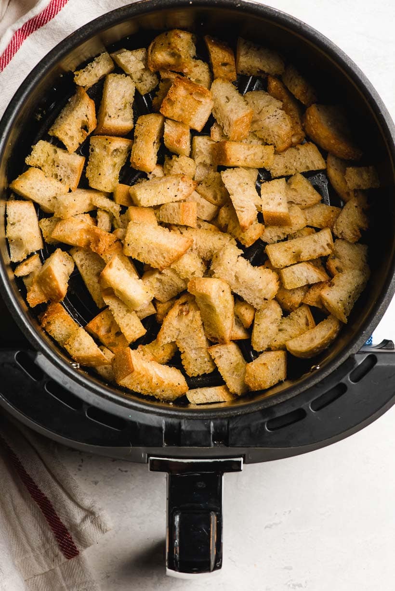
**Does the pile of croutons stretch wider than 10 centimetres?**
yep

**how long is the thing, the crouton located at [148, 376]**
~4.4 centimetres

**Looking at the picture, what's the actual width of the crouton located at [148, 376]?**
~2.0 centimetres

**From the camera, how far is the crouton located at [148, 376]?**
~49.2 centimetres

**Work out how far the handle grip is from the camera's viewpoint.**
~45.7 centimetres

